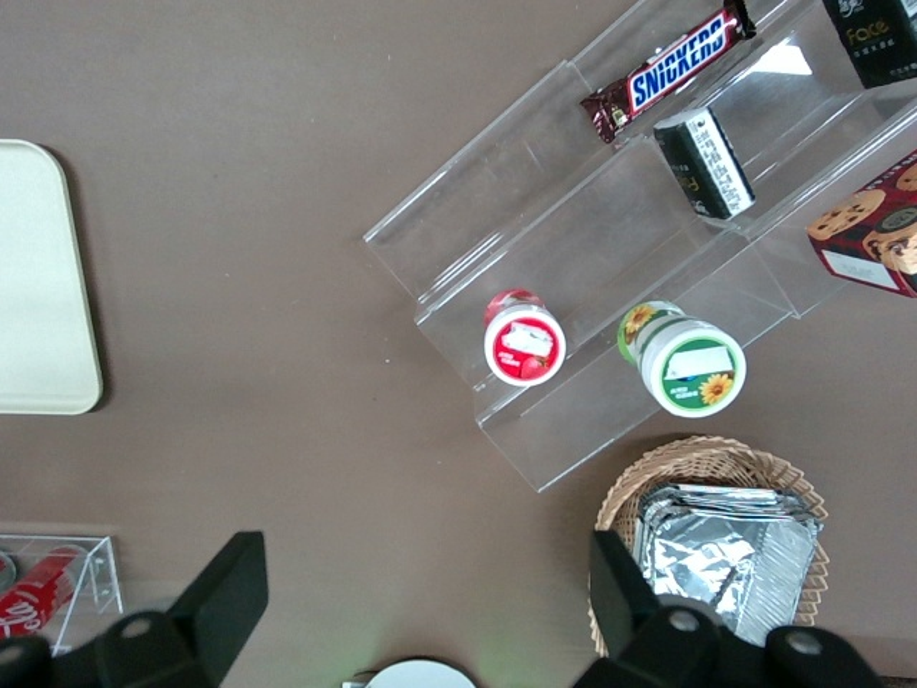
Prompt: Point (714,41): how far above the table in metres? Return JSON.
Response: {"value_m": 0.048}

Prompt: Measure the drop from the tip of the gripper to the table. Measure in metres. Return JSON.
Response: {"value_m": 0.394}

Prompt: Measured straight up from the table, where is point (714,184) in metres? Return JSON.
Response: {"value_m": 0.139}

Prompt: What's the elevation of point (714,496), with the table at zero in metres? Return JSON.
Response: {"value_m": 0.070}

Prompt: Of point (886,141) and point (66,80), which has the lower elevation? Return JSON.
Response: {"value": "point (66,80)"}

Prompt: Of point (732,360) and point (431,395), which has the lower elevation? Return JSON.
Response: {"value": "point (431,395)"}

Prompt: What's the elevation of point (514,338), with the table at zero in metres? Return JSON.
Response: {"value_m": 0.170}

